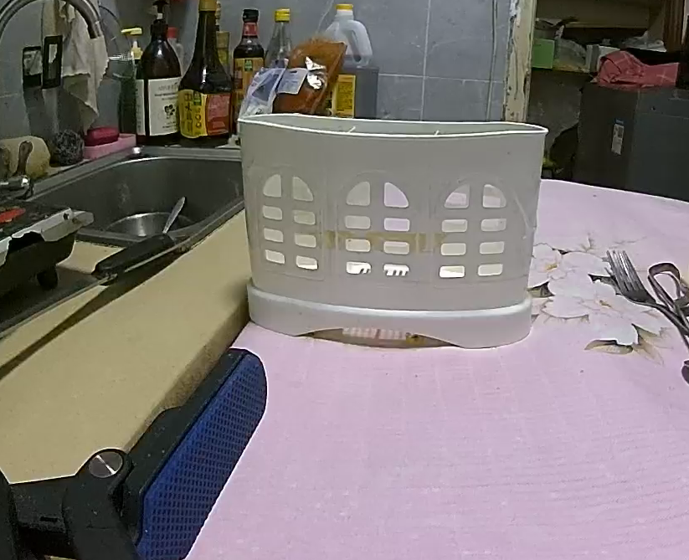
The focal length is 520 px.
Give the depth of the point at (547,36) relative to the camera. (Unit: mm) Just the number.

1794

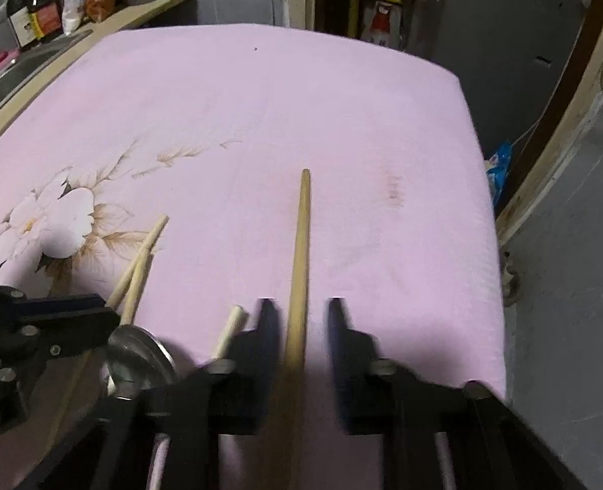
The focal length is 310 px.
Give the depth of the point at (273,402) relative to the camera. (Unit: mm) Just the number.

108

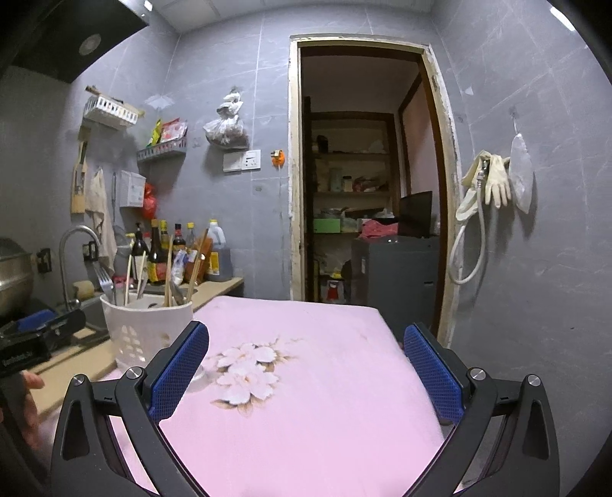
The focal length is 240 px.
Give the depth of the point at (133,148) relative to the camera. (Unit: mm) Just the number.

820

